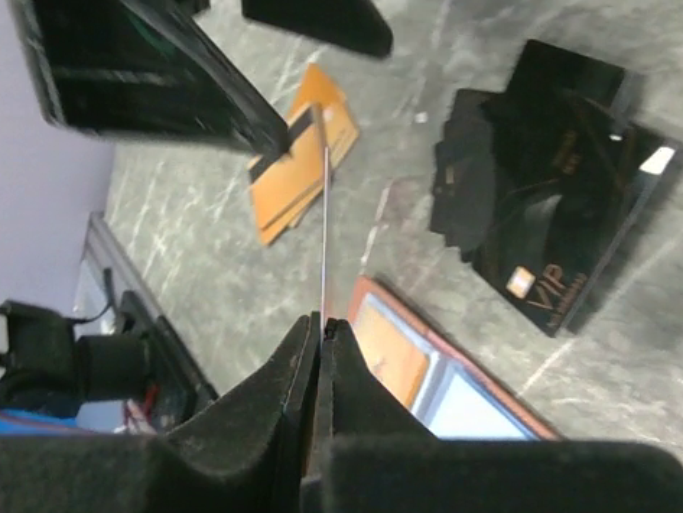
<question>What depth would a depth sensor at the camera report for the point at (526, 401), in centimetres?</question>
<answer>26 cm</answer>
<question>What depth would a depth sensor at the camera report for the point at (675, 28), in centimetres?</question>
<answer>22 cm</answer>
<question>What depth would a depth sensor at the camera report for the point at (18, 61), in centimetres?</question>
<answer>69 cm</answer>
<question>What depth would a depth sensor at the camera report for the point at (663, 395), in centimetres?</question>
<answer>22 cm</answer>
<question>What depth would a depth sensor at the camera report for the point at (591, 291), in centimetres?</question>
<answer>24 cm</answer>
<question>What depth would a depth sensor at the camera report for the point at (527, 136), in centimetres?</question>
<answer>26 cm</answer>
<question>What depth would a depth sensor at the camera report for the point at (272, 191), in centimetres?</question>
<answer>43 cm</answer>
